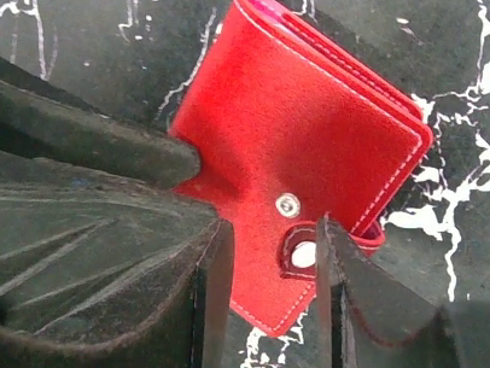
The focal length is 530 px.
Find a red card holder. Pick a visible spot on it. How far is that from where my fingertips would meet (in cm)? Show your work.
Where the fingertips would meet: pixel (271, 230), depth ≈ 14.9 cm
Red card holder: pixel (310, 138), depth ≈ 16.8 cm
Forward = object depth − fingertip depth = 16.8 − 14.9 = 1.9 cm
Right of the fingertips ≈ 1.2 cm
Down from the fingertips ≈ -2.7 cm
Distance = √(forward² + right² + down²) = √(1.9² + 1.2² + (-2.7)²) = 3.5 cm
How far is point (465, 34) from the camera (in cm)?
15.6
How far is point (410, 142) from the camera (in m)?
0.156
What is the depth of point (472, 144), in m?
0.166
